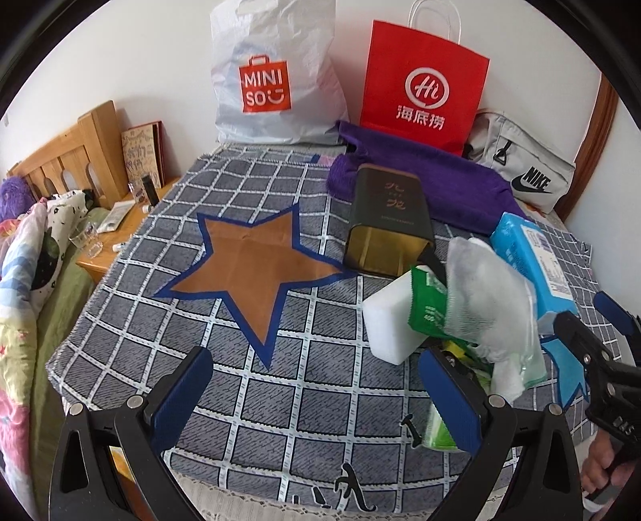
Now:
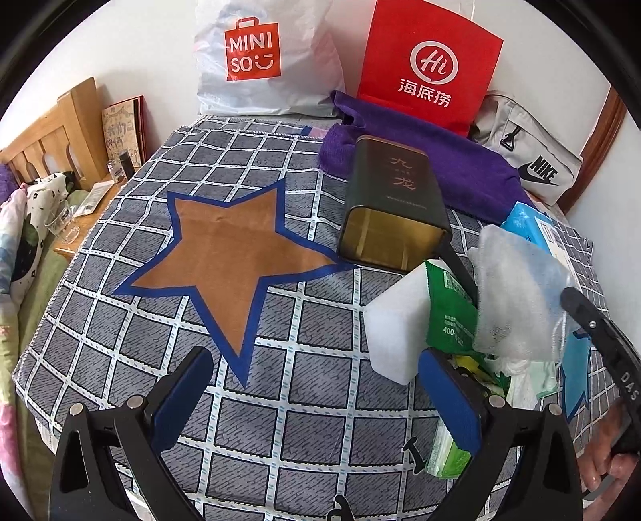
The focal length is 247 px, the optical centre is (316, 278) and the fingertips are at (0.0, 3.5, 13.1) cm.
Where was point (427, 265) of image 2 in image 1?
[413, 269]
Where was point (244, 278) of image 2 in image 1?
[268, 284]
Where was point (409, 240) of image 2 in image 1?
[404, 251]
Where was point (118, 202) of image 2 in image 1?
[152, 220]
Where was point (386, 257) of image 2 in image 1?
[384, 267]
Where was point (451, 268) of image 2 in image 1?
[434, 272]
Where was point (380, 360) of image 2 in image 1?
[377, 346]
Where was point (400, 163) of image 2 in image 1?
[394, 187]
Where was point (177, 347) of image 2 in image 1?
[212, 339]
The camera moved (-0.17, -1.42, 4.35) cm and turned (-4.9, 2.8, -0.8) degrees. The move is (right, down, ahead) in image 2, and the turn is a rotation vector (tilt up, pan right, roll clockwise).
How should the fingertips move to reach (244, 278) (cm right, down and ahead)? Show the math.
Same point in image 1: (268, 284)
Lens distortion: small
Without the rotation = (268, 284) rotated by (4.9, -2.8, 0.8) degrees = (255, 262)
Shift in y = 262 - 278 = -16 px
Pixels from centre = 262 - 278 = -16 px
Depth = (focal length * move down - pixels from centre * move ahead) / shift = (247 * (-1.42) - (-16) * 4.35) / (-16) = (-350.74 - (-69.6)) / (-16) = -281.14 / (-16) = 17.6 cm
Right of the camera = (x - centre x) * depth / focal length = (244 - 316) * 17.6 / 247 = -5.1 cm
Down from the camera = (y - centre y) * depth / focal length = (278 - 278) * 17.6 / 247 = 0.0 cm
From the fingertips = (right, down, depth) - fingertips = (-5.1, 0.0, 17.6) - (0.0, 3.5, 13.1) = (-5.1, -3.5, 4.5) cm
Between the fingers? no
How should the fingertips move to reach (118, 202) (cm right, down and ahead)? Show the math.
Same point in image 1: (152, 220)
Lens distortion: too large to triangulate
Estimated depth ≈ 20.0 cm
Right of the camera ≈ -22.2 cm
Down from the camera ≈ -8.5 cm
From the fingertips = (right, down, depth) - fingertips = (-22.2, -8.5, 20.0) - (0.0, 3.5, 13.1) = (-22.2, -12.0, 6.9) cm
Between the fingers? no
